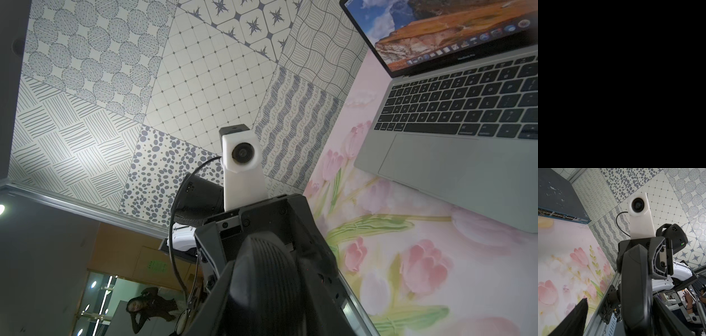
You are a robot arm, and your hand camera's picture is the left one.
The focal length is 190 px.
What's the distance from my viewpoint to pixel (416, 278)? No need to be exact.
The depth is 11 inches.

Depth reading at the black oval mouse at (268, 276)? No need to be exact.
Roughly 3 inches.

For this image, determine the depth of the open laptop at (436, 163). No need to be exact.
12 inches.

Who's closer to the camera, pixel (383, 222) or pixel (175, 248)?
Pixel (383, 222) is the nearer one.

